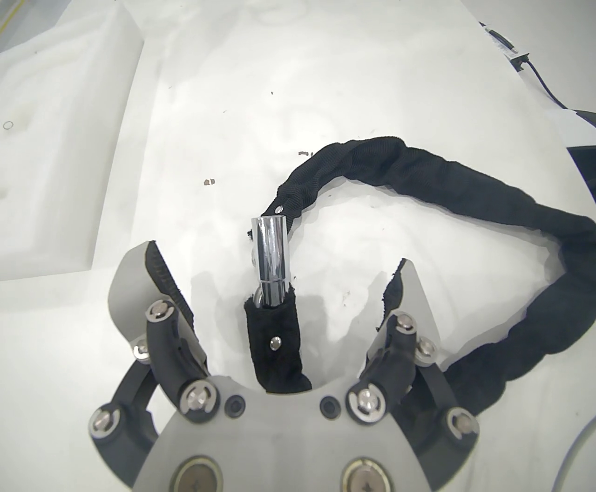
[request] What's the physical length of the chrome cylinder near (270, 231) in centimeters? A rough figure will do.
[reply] 5 cm
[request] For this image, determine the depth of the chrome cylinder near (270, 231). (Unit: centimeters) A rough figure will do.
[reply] 12 cm
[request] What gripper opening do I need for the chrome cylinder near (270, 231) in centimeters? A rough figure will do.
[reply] 2 cm
